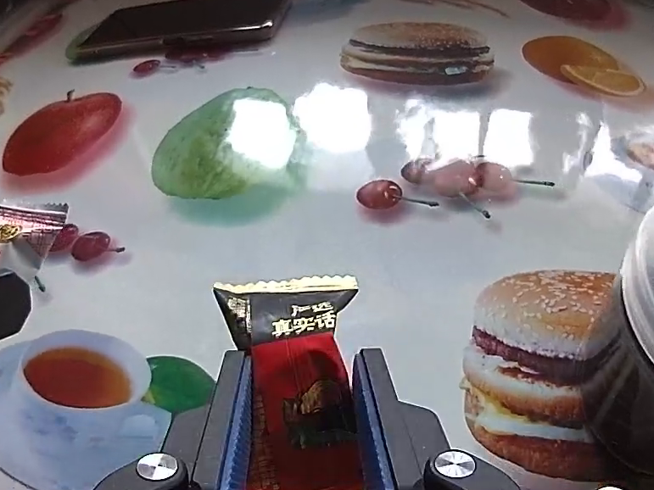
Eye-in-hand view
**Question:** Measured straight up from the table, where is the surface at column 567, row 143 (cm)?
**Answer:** It's 0.0 centimeters up.

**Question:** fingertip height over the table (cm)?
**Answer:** The drop is 3.8 centimeters.

